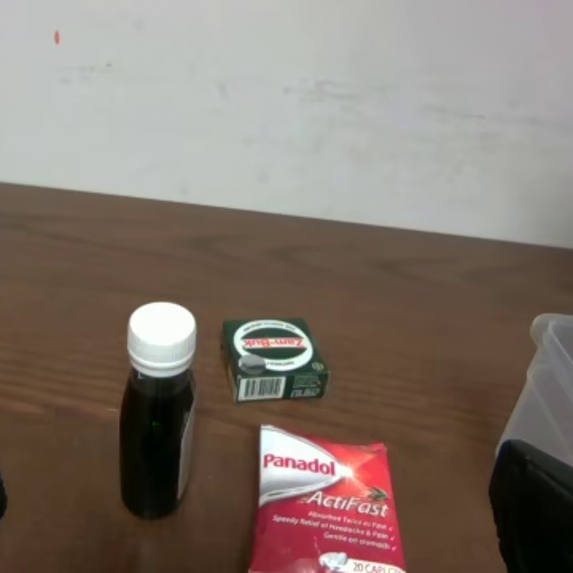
- As the wrist camera sees it, which direction, right or left, takes the gripper away from contact with the packet at (328, 530)?
- Left
- Suppose I flip the picture like a mirror. Where does the packet at (328, 530) land relative to the bottle at (158, 405): left or right?
- Left
- Was the camera aimed too far left to have the bottle at (158, 405) centred?
- No
